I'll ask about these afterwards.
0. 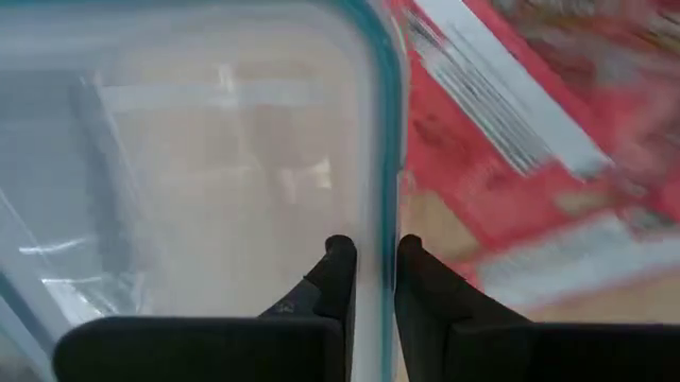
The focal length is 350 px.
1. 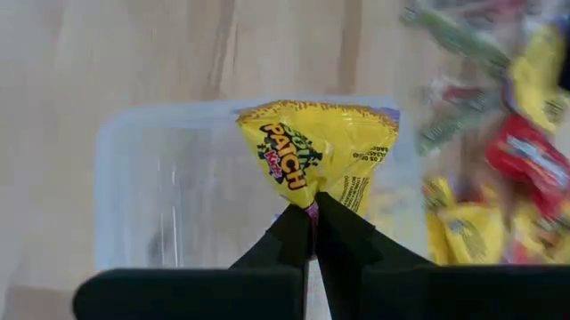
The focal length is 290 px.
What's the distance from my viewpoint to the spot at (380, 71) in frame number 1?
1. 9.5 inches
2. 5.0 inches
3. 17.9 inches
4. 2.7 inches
1
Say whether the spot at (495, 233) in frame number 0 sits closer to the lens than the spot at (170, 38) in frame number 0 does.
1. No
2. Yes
1
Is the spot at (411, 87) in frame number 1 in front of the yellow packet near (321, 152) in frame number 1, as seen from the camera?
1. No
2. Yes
1
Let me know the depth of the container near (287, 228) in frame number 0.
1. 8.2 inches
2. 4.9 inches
1
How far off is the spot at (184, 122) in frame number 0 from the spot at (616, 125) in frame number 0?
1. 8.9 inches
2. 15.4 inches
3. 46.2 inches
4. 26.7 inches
1
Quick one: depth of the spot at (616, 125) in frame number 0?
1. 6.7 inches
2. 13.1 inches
1
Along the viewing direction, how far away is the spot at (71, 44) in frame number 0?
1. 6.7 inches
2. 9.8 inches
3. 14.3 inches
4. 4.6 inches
1
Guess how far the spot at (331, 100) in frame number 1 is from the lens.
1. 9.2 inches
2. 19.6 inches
1
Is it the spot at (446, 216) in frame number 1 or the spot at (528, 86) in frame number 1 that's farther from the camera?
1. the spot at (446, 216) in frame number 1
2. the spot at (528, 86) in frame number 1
2
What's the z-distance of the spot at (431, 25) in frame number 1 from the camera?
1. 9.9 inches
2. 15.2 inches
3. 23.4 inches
1
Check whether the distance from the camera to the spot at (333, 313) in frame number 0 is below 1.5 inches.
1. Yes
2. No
2
